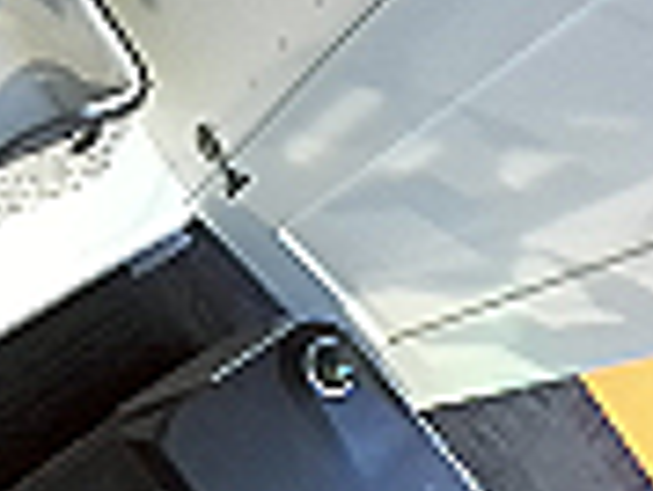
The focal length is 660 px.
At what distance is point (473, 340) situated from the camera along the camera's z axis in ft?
2.23

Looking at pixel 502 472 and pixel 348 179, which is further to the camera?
pixel 502 472

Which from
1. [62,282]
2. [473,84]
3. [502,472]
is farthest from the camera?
[502,472]

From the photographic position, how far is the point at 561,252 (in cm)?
56.8

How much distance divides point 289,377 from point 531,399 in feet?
2.28

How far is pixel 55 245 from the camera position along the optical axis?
73.6 centimetres

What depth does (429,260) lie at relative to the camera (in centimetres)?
66.1

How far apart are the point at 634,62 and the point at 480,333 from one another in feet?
0.98

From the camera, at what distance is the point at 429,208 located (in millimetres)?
624

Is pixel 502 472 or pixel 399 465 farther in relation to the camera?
pixel 502 472

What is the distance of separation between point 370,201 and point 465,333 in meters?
0.16

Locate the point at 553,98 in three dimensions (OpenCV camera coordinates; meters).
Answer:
(0.162, -0.106, 0.499)

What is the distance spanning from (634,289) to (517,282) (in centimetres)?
9.6

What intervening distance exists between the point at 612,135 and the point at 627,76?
1.76 inches

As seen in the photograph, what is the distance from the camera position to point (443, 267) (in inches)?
25.74

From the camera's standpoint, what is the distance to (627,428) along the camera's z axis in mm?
1264

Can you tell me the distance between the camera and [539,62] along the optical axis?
490 millimetres

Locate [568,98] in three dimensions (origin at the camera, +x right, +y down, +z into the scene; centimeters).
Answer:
(17.1, -10.5, 49.4)

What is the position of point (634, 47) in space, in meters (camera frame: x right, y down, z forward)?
(0.197, -0.128, 0.451)

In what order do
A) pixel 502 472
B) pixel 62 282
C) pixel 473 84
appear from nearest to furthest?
pixel 473 84 → pixel 62 282 → pixel 502 472

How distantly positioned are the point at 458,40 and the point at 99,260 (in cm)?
48.4

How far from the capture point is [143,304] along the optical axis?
0.86 meters

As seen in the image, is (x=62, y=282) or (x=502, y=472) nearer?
(x=62, y=282)
